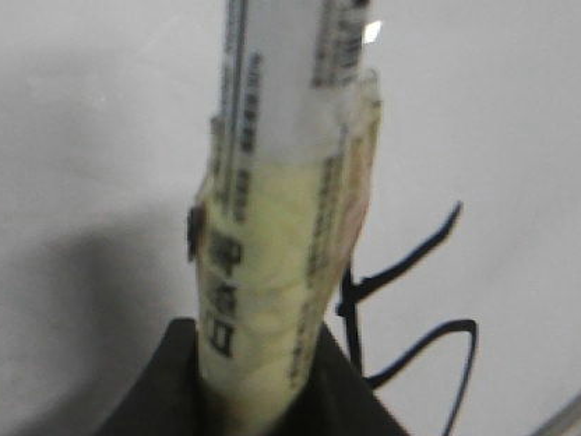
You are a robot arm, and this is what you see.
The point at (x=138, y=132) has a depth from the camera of 14 centimetres.
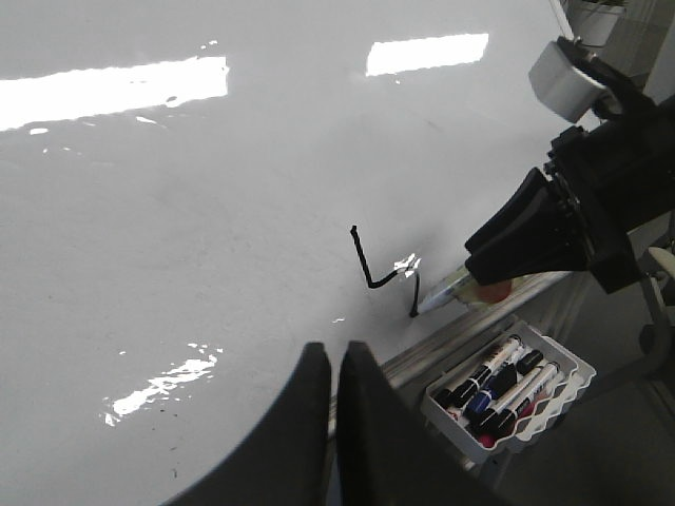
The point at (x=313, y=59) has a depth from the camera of 39 centimetres.
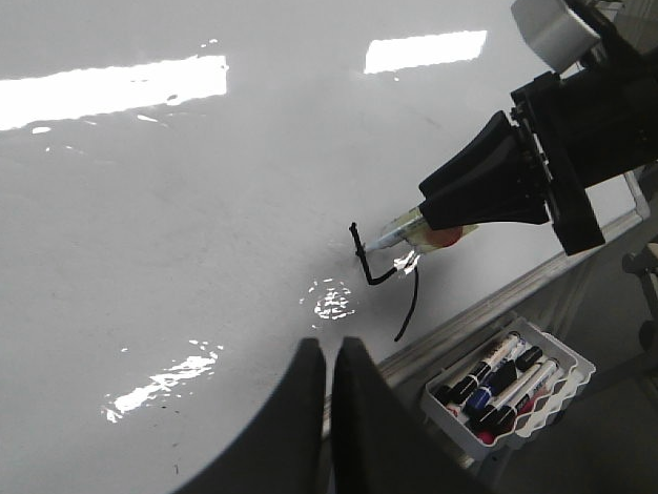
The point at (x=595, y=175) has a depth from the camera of 29 centimetres.
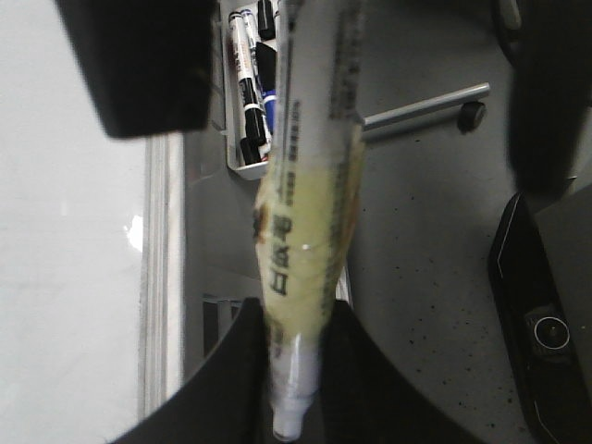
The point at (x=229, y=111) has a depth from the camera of 42 centimetres.
